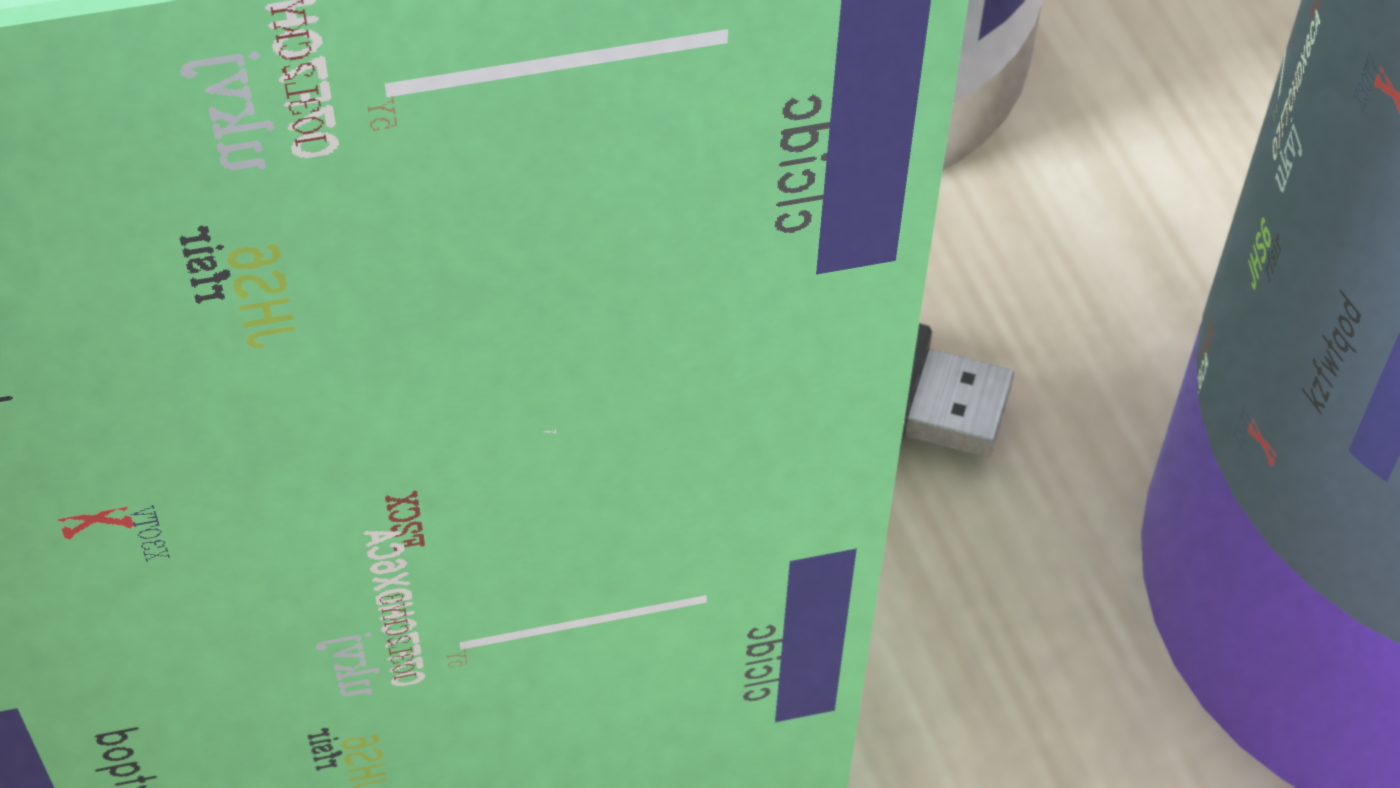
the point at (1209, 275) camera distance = 34.7 cm
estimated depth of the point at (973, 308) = 34.3 cm
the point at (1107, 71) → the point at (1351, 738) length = 12.1 cm
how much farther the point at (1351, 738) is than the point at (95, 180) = 11.3 cm
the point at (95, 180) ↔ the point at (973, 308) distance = 18.7 cm
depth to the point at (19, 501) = 20.4 cm
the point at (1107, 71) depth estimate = 36.8 cm
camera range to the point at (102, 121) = 17.0 cm
